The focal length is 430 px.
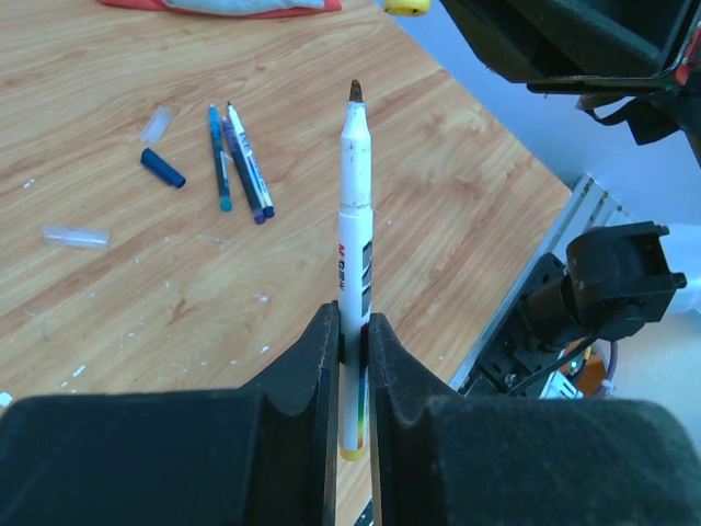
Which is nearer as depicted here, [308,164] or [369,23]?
[308,164]

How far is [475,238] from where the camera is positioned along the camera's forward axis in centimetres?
48.9

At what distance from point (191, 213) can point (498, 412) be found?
36.7 centimetres

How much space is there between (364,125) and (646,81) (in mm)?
88

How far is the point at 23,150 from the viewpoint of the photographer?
329 millimetres

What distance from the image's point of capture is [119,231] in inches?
13.06

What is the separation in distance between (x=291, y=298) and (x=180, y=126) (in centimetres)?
19.4

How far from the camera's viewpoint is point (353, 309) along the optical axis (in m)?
0.13

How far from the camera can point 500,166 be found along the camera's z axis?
0.57 metres

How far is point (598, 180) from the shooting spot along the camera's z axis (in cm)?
64.5

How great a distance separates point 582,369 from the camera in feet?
1.53

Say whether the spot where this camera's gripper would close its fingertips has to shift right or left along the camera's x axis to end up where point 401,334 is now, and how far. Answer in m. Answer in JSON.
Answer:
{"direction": "right", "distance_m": 0.041}

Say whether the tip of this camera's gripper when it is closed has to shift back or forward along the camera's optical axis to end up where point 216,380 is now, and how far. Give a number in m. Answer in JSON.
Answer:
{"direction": "forward", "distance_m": 0.163}

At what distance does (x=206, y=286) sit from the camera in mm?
340

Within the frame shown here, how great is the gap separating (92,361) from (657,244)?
42.9cm

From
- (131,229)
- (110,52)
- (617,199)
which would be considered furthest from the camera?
(617,199)

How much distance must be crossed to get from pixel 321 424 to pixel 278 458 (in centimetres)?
3.9

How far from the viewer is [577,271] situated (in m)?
0.37

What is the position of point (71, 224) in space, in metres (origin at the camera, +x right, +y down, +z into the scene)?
(-0.216, -0.032, 0.320)

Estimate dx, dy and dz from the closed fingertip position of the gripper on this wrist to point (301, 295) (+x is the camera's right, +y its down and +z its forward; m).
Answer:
(-0.047, 0.006, 0.222)

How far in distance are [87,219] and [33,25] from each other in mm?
206

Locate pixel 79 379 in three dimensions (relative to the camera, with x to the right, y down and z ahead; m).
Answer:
(-0.183, 0.074, 0.279)

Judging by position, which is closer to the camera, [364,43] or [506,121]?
[364,43]

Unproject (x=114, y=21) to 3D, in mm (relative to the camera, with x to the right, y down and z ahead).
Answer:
(-241, -243, 419)

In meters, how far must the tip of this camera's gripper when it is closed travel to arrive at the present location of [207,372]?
0.20

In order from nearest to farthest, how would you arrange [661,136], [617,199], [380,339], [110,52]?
[380,339]
[661,136]
[110,52]
[617,199]

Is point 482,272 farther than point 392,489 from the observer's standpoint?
Yes
